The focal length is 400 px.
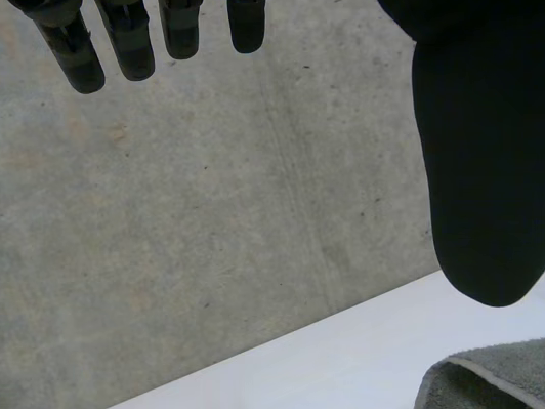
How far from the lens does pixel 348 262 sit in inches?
28.53

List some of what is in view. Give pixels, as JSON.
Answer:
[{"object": "towel", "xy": [507, 396]}]

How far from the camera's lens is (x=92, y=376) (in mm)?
638

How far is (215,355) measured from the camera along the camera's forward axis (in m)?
0.682

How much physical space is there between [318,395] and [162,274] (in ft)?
0.989

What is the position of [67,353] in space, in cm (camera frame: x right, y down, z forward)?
(-32.6, 23.6, 62.7)

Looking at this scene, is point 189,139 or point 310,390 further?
point 189,139

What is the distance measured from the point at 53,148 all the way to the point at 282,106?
36.3 centimetres

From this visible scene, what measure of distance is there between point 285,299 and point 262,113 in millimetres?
322

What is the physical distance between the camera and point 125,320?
0.643 meters

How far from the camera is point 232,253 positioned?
0.674 meters

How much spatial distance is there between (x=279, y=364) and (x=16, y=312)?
41.3 cm

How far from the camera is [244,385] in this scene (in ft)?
1.952

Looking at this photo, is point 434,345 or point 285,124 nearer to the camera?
point 434,345

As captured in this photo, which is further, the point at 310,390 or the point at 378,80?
the point at 378,80

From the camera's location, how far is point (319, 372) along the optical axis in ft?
1.875

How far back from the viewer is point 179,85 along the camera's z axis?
629 millimetres

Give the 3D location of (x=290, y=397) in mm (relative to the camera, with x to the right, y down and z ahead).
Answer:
(24, 258, 538)
